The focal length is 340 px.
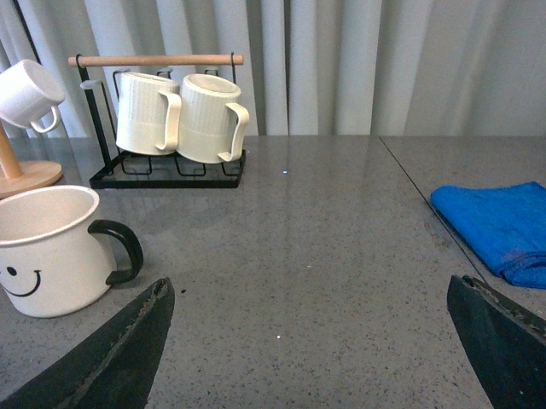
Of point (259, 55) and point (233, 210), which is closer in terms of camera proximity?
point (233, 210)

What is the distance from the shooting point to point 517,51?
65.7 cm

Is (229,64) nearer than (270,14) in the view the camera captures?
Yes

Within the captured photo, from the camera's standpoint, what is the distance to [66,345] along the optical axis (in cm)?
27.0

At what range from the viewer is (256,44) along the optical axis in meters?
0.657

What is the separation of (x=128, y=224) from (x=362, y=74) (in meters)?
0.512

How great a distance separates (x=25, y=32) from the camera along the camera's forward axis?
63.6cm

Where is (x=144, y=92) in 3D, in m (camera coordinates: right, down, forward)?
(-0.163, -0.148, 0.428)

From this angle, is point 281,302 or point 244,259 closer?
point 281,302

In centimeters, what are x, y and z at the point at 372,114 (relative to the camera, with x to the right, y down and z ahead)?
(21.3, -20.2, 72.8)

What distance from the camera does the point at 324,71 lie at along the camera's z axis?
0.678 meters

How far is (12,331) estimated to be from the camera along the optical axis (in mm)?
283

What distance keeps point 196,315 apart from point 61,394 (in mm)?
242

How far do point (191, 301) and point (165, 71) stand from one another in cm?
35.8

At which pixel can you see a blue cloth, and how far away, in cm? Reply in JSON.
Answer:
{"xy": [498, 225], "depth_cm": 37.2}

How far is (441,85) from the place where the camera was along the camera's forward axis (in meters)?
0.701

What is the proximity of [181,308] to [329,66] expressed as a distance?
0.568 m

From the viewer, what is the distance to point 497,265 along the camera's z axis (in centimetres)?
32.4
